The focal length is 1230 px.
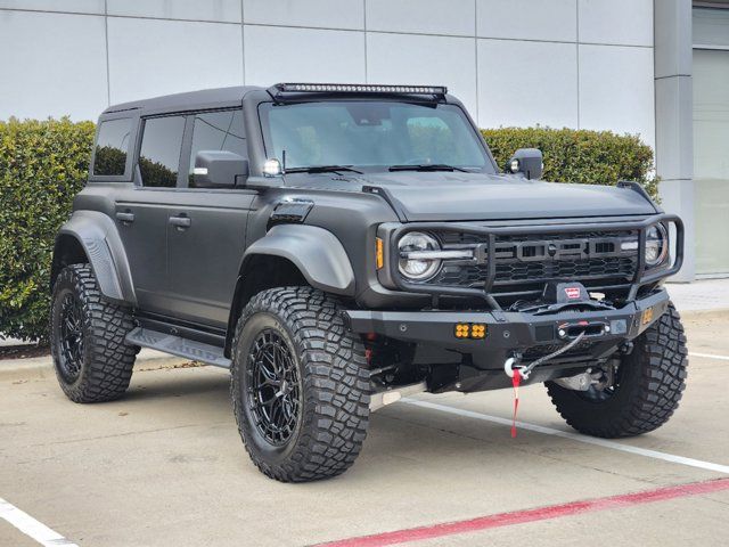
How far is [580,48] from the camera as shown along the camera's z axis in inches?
661

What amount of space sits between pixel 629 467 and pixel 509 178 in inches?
71.9

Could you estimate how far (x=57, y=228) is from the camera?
10641 mm

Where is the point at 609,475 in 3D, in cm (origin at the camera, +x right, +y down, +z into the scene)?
(123, 102, 621)

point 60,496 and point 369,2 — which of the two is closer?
point 60,496

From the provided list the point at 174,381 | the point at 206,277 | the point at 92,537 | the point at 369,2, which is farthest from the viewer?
the point at 369,2

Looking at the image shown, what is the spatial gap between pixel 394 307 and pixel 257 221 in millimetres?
1194

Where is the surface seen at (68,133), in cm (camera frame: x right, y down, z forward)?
(-256, -121, 1068)

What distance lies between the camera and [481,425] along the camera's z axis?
25.2 ft

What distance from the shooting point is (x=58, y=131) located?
10.6 m

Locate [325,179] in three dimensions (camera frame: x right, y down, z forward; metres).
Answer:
(-0.22, -0.52, 6.78)

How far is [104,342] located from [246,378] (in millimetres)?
2194

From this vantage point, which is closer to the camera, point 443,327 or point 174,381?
point 443,327

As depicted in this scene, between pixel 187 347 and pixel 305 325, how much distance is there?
1907mm

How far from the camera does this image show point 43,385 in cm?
969

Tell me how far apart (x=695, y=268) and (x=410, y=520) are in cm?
1332

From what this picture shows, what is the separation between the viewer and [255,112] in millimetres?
7188

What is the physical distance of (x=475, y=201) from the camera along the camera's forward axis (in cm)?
606

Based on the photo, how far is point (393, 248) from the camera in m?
5.75

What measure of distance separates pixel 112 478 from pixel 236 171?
1.77 m

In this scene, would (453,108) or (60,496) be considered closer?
(60,496)

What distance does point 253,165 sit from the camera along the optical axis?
7.00m

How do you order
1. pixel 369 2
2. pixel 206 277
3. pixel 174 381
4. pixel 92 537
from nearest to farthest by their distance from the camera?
pixel 92 537 < pixel 206 277 < pixel 174 381 < pixel 369 2
